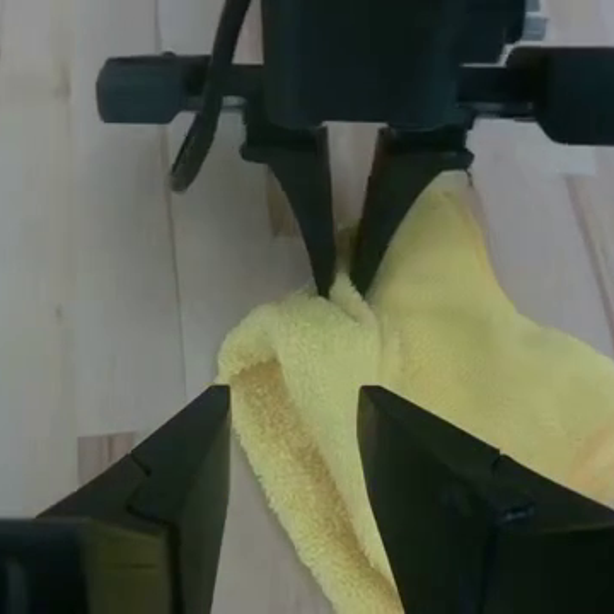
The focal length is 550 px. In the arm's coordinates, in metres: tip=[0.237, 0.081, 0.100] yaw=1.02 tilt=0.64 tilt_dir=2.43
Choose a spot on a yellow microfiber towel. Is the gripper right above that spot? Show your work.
Yellow microfiber towel: pixel (439, 341)
Where the gripper would land: (234, 434)
Gap right in the picture ≈ 0.086 m
Gap up in the picture ≈ 0.038 m
Picture right, in the arm's axes = (cos(yaw), sin(yaw)) = (cos(1.02), sin(1.02)) = (0.523, 0.852)
Picture up, in the arm's axes = (-sin(yaw), cos(yaw)) = (-0.852, 0.523)
Move = gap right × picture right + gap up × picture up = 0.086 × (0.523, 0.852) + 0.038 × (-0.852, 0.523) = (0.013, 0.093) m
Goal = tip + move = (0.237, 0.081) + (0.013, 0.093) = (0.250, 0.174) m
Distance to move = √(0.013² + 0.093²) = 0.094 m
Lined up (within 0.02 m)? 0.094 ≥ 0.02, so no
